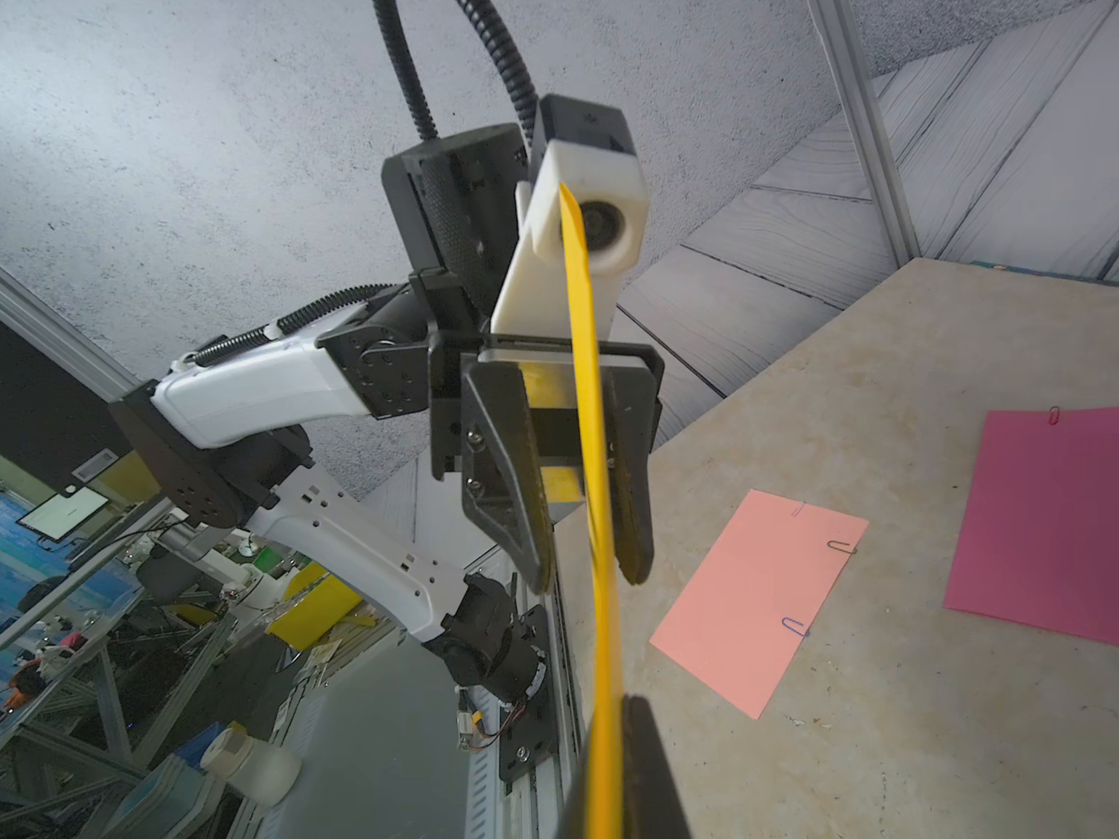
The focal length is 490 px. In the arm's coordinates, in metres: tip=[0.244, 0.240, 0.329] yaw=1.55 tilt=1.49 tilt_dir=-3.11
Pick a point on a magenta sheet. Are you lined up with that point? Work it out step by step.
Magenta sheet: at (1089, 534)
Spot straight below the gripper: below the image
Offset right in the image ≈ 0.208 m
Offset up in the image ≈ 0.214 m
Image right, in the arm's axes = (cos(yaw), sin(yaw)) = (cos(1.55), sin(1.55)) = (0.021, 1.000)
Image up, in the arm's axes = (-sin(yaw), cos(yaw)) = (-1.000, 0.021)
Move = offset right × image right + offset up × image up = 0.208 × (0.021, 1.000) + 0.214 × (-1.000, 0.021) = (-0.210, 0.212) m
New position = tip + move = (0.244, 0.240) + (-0.210, 0.212) = (0.034, 0.452) m
Distance to move = √((-0.210)² + 0.212²) = 0.298 m
Lined up (within 0.02 m)? 0.298 ≥ 0.02, so no
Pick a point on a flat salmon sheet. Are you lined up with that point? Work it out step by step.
Flat salmon sheet: at (757, 609)
Spot straight below the gripper: below the image
Offset right in the image ≈ -0.044 m
Offset up in the image ≈ 0.258 m
Image right, in the arm's axes = (cos(yaw), sin(yaw)) = (cos(1.55), sin(1.55)) = (0.021, 1.000)
Image up, in the arm's axes = (-sin(yaw), cos(yaw)) = (-1.000, 0.021)
Move = offset right × image right + offset up × image up = -0.044 × (0.021, 1.000) + 0.258 × (-1.000, 0.021) = (-0.259, -0.039) m
New position = tip + move = (0.244, 0.240) + (-0.259, -0.039) = (-0.015, 0.201) m
Distance to move = √((-0.259)² + (-0.039)²) = 0.262 m
Lined up (within 0.02 m)? 0.262 ≥ 0.02, so no
